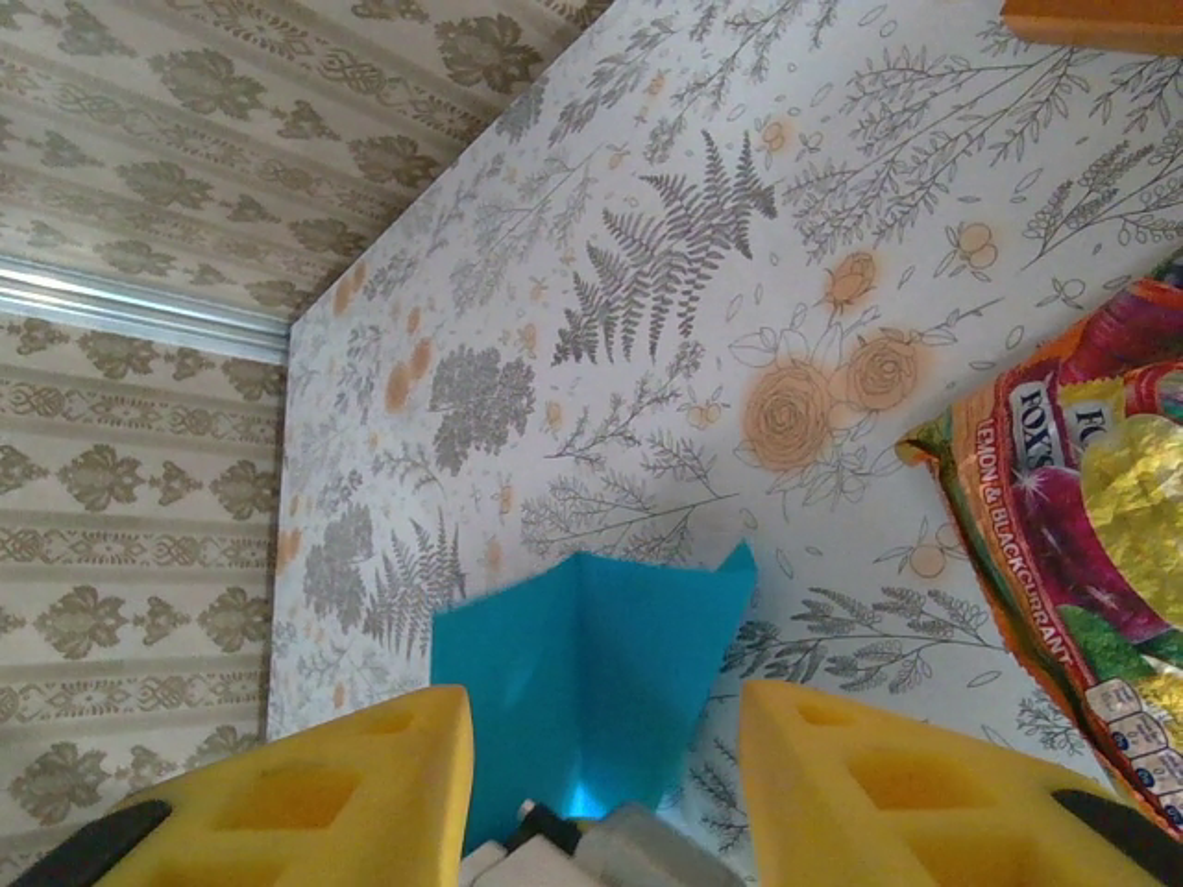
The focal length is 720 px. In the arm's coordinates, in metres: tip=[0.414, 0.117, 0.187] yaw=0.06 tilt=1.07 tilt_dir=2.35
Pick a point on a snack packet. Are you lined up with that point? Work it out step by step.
Snack packet: pixel (1093, 573)
Going straight down, the gripper lands at: (1044, 676)
Offset right in the picture ≈ 0.017 m
Offset up in the picture ≈ 0.024 m
Picture right, in the arm's axes = (cos(yaw), sin(yaw)) = (cos(0.06), sin(0.06)) = (0.998, 0.060)
Picture up, in the arm's axes = (-sin(yaw), cos(yaw)) = (-0.060, 0.998)
Move = offset right · picture right + offset up · picture up = 0.017 · (0.998, 0.060) + 0.024 · (-0.060, 0.998) = (0.016, 0.025) m
Target = tip + move = (0.414, 0.117) + (0.016, 0.025) = (0.430, 0.142) m
Length of the move = √(0.016² + 0.025²) = 0.030 m
Lined up (within 0.02 m)? 0.030 ≥ 0.02, so no
